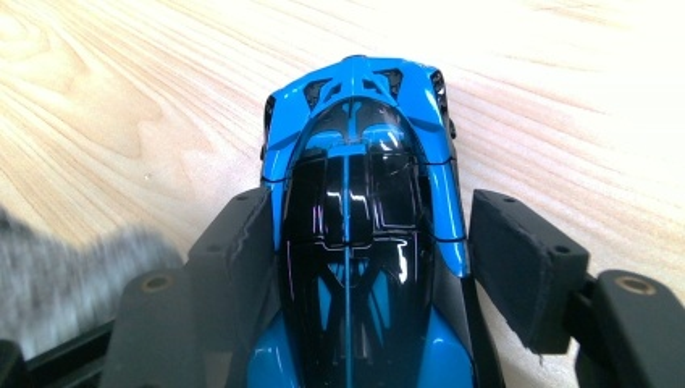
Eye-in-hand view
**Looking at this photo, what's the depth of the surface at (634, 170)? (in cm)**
12.0 centimeters

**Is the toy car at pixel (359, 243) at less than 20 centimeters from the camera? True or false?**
true

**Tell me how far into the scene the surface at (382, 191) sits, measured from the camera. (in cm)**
8.4 centimeters

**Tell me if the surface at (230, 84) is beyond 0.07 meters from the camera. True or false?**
true

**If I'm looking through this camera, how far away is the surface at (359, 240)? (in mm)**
79 millimeters

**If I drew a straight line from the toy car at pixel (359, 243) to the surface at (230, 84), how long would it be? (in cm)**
13.3 centimeters

